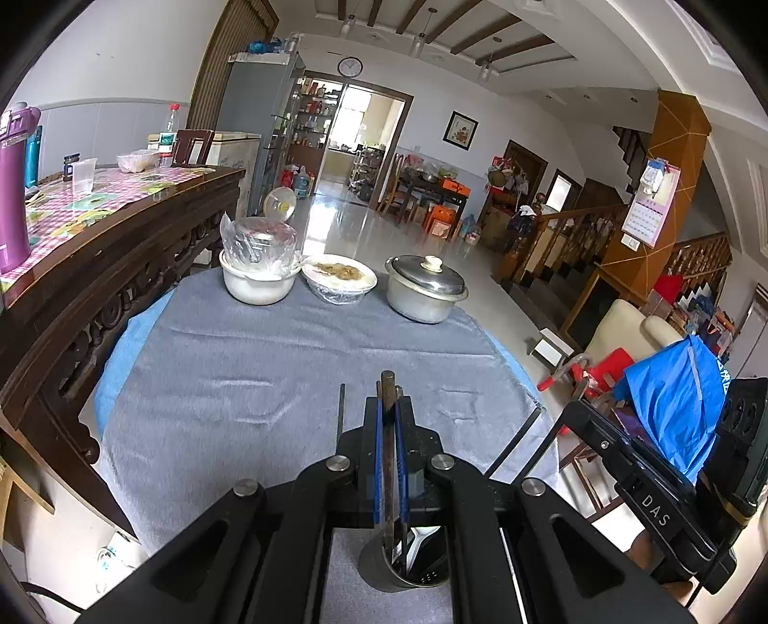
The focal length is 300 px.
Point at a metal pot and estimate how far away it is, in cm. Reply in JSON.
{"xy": [422, 289], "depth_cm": 64.6}
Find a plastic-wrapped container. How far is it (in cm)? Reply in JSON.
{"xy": [259, 246], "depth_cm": 49.7}
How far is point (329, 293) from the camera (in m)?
0.657
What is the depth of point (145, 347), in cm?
37.0
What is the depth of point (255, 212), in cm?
254.5
